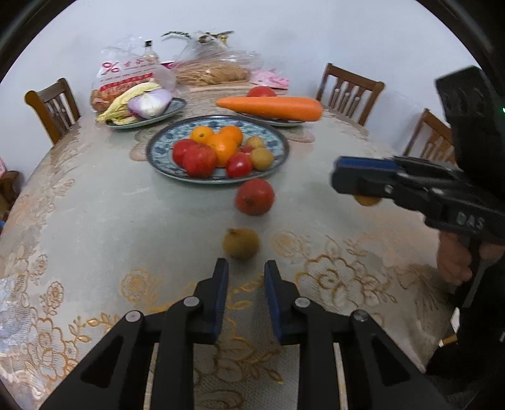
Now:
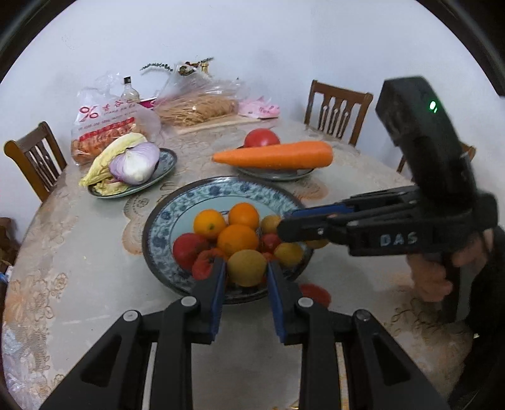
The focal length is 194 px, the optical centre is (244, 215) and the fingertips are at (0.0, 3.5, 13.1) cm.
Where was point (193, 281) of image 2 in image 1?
[183, 172]
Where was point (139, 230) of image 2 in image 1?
[145, 145]
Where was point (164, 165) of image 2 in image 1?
[175, 108]
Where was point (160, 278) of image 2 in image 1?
[155, 166]
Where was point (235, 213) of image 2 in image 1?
[224, 130]
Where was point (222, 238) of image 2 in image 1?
[210, 141]
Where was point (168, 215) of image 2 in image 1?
[171, 136]
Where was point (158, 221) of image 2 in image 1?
[162, 138]
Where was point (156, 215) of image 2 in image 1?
[161, 134]
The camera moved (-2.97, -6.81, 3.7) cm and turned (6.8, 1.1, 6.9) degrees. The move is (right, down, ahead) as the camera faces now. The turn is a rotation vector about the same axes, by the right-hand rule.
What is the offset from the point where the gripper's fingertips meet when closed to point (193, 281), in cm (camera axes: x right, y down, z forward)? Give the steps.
Same point in image 1: (183, 172)
Lens distortion: too large to triangulate
Depth by eye ≈ 15.1 cm
Right of the camera ≈ -4.3 cm
Down from the camera ≈ 5.5 cm
From the fingertips = (right, down, depth) − fingertips = (-4.3, 5.5, 15.1) − (0.0, 3.5, 13.1) = (-4.3, 2.0, 2.0) cm
Would closing now pinch that exact spot? no
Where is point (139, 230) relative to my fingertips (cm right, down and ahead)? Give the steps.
Same point in image 1: (145, 145)
Lens distortion: too large to triangulate
Depth by eye ≈ 20.8 cm
Right of the camera ≈ -12.6 cm
Down from the camera ≈ 1.7 cm
From the fingertips = (right, down, depth) − fingertips = (-12.6, 1.7, 20.8) − (0.0, 3.5, 13.1) = (-12.6, -1.8, 7.7) cm
Would closing now pinch that exact spot? no
